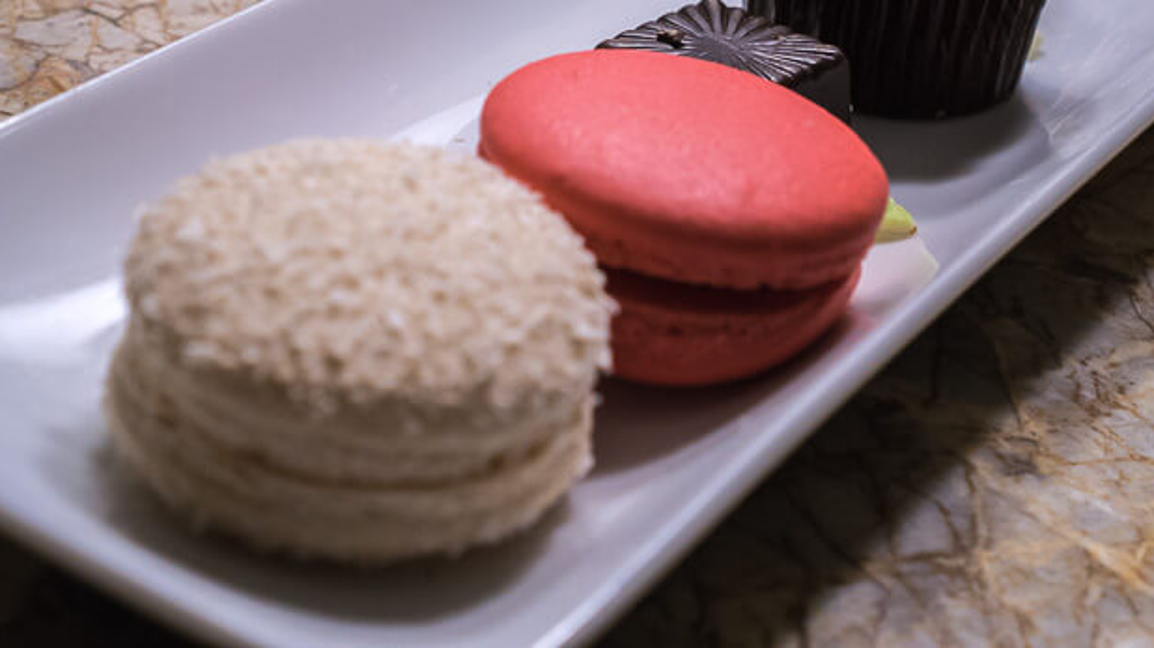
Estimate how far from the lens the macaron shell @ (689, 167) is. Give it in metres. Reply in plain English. From the viewpoint of this photo, the macaron shell @ (689, 167) is 0.222 m away.
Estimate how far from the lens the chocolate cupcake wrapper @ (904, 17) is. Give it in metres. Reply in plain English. From the viewpoint of this photo, the chocolate cupcake wrapper @ (904, 17) is 0.275 m away.
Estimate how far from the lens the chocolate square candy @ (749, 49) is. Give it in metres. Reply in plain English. From the viewpoint of this photo, the chocolate square candy @ (749, 49) is 0.255 m away.
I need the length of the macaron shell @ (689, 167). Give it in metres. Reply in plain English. The length of the macaron shell @ (689, 167) is about 0.044 m.
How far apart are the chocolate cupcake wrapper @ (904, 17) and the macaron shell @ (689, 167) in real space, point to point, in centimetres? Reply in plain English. The macaron shell @ (689, 167) lies at a distance from the chocolate cupcake wrapper @ (904, 17) of about 6.3 cm.
